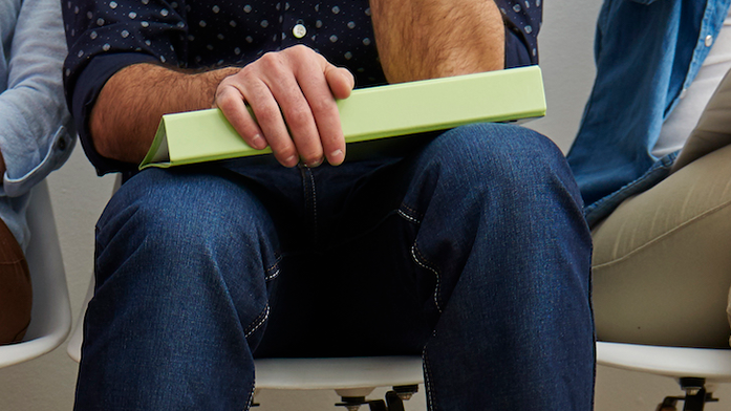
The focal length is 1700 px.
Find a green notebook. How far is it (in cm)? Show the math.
Location: (369, 112)
Opposite edges: (144, 156), (542, 88)
Apparent size = √((542 - 144)² + (156 - 88)²) = 404 px
Real size ≈ 32.7 cm
Depth = focal length · real size / apparent size = 1700 · 32.7 / 404 = 137.6 cm
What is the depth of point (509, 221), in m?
1.364
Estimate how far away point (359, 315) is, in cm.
157.7
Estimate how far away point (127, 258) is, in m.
1.337
